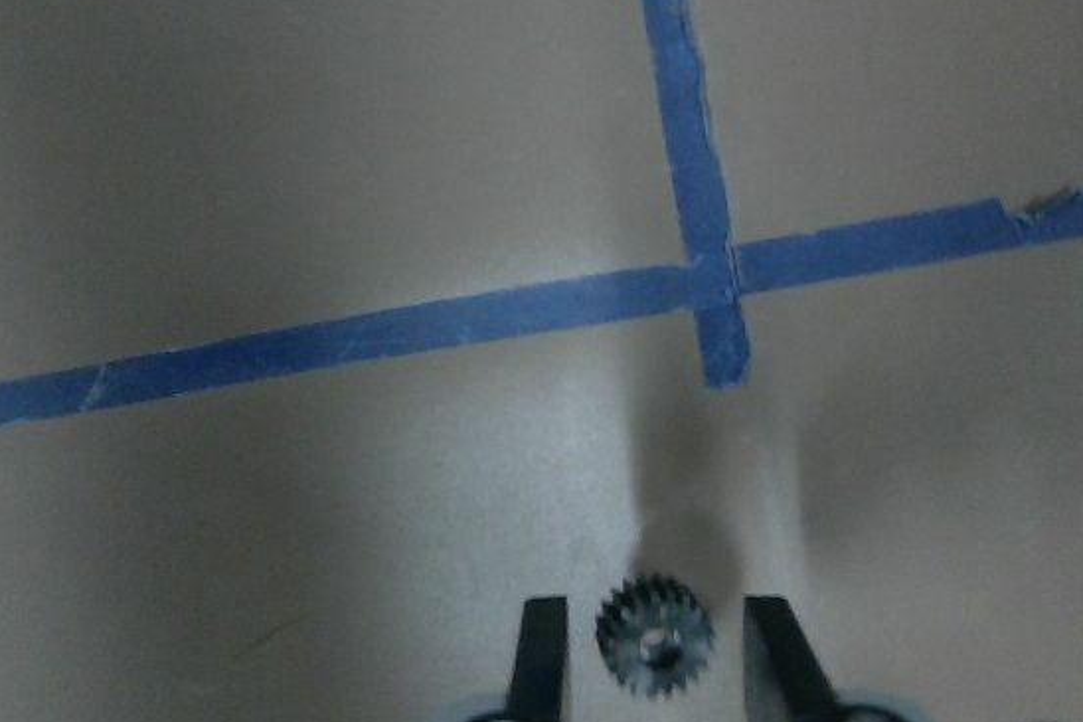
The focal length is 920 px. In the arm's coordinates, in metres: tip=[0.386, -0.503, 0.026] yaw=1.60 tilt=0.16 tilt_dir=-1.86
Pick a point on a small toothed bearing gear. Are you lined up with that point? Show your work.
Small toothed bearing gear: at (653, 645)
Where the gripper would land: (667, 592)
Gap right in the image ≈ -0.003 m
Gap up in the image ≈ -0.011 m
Image right, in the arm's axes = (cos(yaw), sin(yaw)) = (cos(1.60), sin(1.60)) = (-0.029, 1.000)
Image up, in the arm's axes = (-sin(yaw), cos(yaw)) = (-1.000, -0.029)
Move = gap right × image right + gap up × image up = -0.003 × (-0.029, 1.000) + (-0.011) × (-1.000, -0.029) = (0.011, -0.003) m
Goal = tip + move = (0.386, -0.503) + (0.011, -0.003) = (0.397, -0.506) m
Distance to move = √(0.011² + (-0.003)²) = 0.011 m
Lined up (within 0.02 m)? 0.011 < 0.02, so yes
